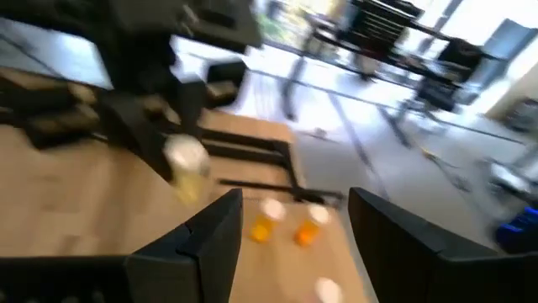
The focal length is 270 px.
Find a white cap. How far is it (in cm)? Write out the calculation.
Pixel: (273, 209)
Edge pixels: (261, 202), (284, 214)
Size in the image = √((284 - 261)² + (214 - 202)²) = 26 px
Physical size ≈ 3.1 cm
Distance = focal length · physical size / size in the image = 270 · 3.1 / 26 = 32.2 cm
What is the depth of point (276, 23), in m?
3.449
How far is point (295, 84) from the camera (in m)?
3.091
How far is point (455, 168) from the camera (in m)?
2.956
